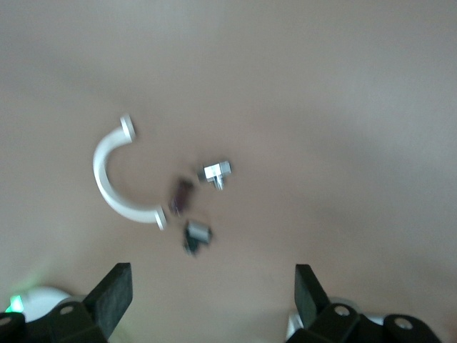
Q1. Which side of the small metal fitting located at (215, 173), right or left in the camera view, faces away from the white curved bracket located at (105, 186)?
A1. Right

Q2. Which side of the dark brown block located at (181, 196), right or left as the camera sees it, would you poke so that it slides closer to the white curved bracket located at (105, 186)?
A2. Right

